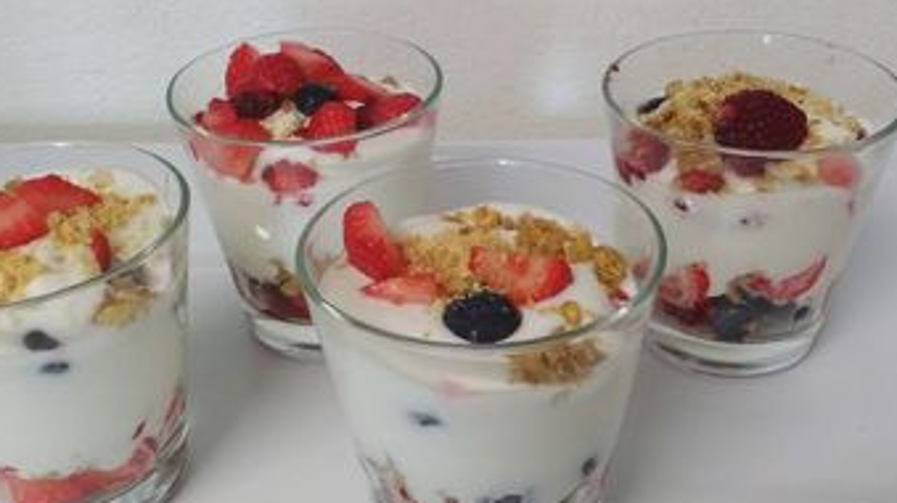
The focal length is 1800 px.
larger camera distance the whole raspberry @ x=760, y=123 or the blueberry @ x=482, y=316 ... the whole raspberry
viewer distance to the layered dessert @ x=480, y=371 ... 39 cm
